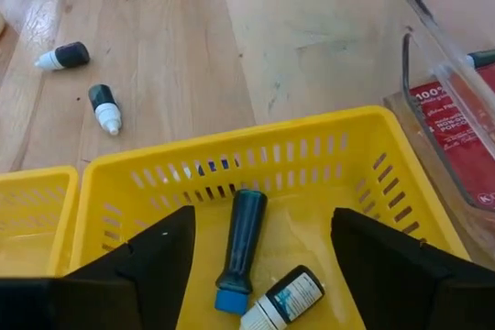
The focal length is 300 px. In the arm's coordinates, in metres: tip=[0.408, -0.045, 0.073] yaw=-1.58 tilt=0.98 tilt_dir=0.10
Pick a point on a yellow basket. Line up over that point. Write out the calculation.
Yellow basket: pixel (328, 160)
Going straight down, the gripper lands at: (272, 268)
Offset right in the image ≈ 0.036 m
Offset up in the image ≈ 0.047 m
Image right, in the arm's axes = (cos(yaw), sin(yaw)) = (cos(-1.58), sin(-1.58)) = (-0.009, -1.000)
Image up, in the arm's axes = (-sin(yaw), cos(yaw)) = (1.000, -0.009)
Move = offset right × image right + offset up × image up = 0.036 × (-0.009, -1.000) + 0.047 × (1.000, -0.009) = (0.047, -0.036) m
New position = tip + move = (0.408, -0.045) + (0.047, -0.036) = (0.455, -0.081) m
Distance to move = √(0.047² + (-0.036)²) = 0.059 m
Lined up before the move (within 0.02 m)? 0.059 ≥ 0.02, so no
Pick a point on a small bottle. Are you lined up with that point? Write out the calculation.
Small bottle: pixel (108, 115)
Going straight down, the gripper lands at: (272, 268)
Offset right in the image ≈ -0.115 m
Offset up in the image ≈ 0.114 m
Image right, in the arm's axes = (cos(yaw), sin(yaw)) = (cos(-1.58), sin(-1.58)) = (-0.009, -1.000)
Image up, in the arm's axes = (-sin(yaw), cos(yaw)) = (1.000, -0.009)
Move = offset right × image right + offset up × image up = -0.115 × (-0.009, -1.000) + 0.114 × (1.000, -0.009) = (0.115, 0.114) m
New position = tip + move = (0.408, -0.045) + (0.115, 0.114) = (0.523, 0.069) m
Distance to move = √(0.115² + 0.114²) = 0.162 m
Lined up (within 0.02 m)? 0.162 ≥ 0.02, so no
